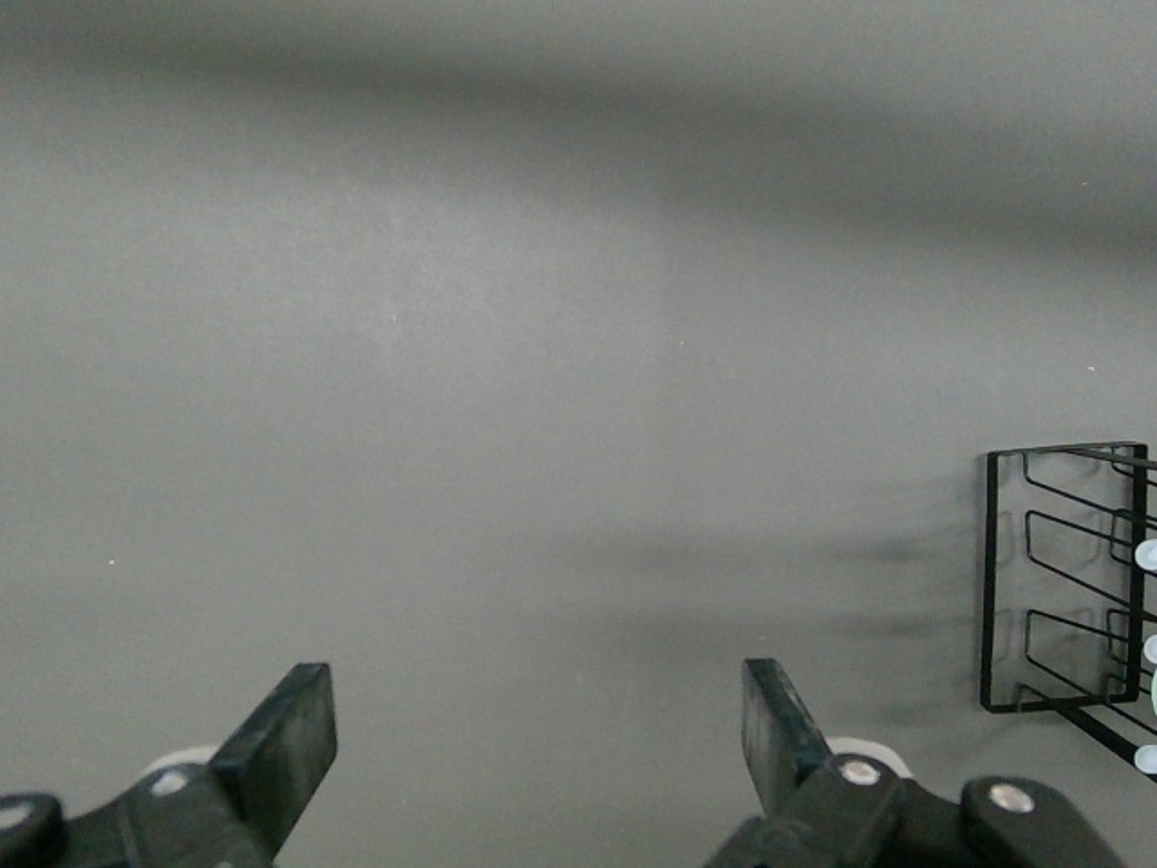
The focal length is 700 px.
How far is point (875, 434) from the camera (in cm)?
57.8
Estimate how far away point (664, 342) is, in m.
0.564
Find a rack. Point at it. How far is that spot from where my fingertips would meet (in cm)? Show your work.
Where the fingertips would meet: at (540, 706), depth ≈ 16.4 cm
Rack: at (1067, 619), depth ≈ 59.6 cm
Ahead = object depth − fingertip depth = 59.6 − 16.4 = 43.2 cm
Right of the fingertips ≈ 42.5 cm
Down from the fingertips ≈ 9.0 cm
Total distance = √(ahead² + right² + down²) = √(43.2² + 42.5² + 9.0²) = 61.3 cm
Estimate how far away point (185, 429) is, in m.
0.556
